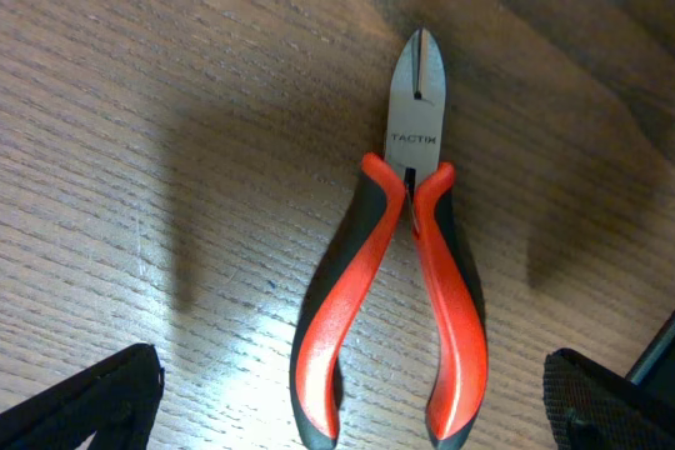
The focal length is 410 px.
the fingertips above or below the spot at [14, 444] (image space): above
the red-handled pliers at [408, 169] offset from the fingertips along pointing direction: 2.1 cm
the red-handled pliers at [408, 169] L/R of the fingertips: right
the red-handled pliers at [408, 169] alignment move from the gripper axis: 1.3 cm right, 4.2 cm up
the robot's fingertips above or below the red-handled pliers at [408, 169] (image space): below
